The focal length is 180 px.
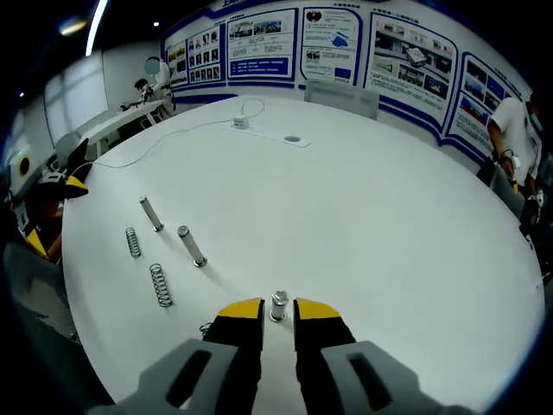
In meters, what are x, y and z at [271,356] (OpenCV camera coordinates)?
(-0.007, 0.126, 0.126)

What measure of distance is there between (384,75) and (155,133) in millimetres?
1999

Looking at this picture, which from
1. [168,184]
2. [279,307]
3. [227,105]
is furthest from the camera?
[227,105]

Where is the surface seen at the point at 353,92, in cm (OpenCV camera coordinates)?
(41.2, -67.9, 78.6)

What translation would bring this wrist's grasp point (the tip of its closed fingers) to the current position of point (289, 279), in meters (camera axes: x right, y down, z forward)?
(0.006, 0.007, 0.059)

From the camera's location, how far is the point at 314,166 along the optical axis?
13.62 inches

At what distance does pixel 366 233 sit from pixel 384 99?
193.7cm

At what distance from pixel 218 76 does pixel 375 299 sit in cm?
333.3

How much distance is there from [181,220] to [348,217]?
0.794 feet

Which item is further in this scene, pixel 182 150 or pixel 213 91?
pixel 213 91

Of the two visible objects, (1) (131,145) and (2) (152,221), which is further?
(1) (131,145)

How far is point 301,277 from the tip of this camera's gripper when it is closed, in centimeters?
6.4

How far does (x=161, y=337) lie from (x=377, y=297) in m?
0.234

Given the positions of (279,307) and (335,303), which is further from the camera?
(335,303)

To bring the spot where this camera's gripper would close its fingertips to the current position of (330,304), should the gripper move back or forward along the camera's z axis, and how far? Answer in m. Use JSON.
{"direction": "forward", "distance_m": 0.038}

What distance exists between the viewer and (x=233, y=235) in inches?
8.76

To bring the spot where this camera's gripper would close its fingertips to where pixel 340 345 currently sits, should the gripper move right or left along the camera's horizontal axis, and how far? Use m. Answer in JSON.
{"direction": "right", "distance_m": 0.020}

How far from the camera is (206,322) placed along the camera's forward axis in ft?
0.473

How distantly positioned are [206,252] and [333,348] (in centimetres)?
18.4

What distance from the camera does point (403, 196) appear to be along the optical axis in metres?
0.298

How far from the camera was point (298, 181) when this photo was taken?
307 millimetres

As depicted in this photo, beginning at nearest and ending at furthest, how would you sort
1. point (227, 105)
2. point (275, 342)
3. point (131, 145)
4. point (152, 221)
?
point (275, 342) → point (152, 221) → point (131, 145) → point (227, 105)

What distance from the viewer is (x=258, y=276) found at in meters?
0.185

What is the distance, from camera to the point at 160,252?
0.642 feet

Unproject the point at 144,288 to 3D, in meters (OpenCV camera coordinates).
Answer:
(-0.158, 0.087, 0.158)

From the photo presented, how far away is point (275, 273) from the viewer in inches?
7.44

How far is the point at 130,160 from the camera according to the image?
0.384m
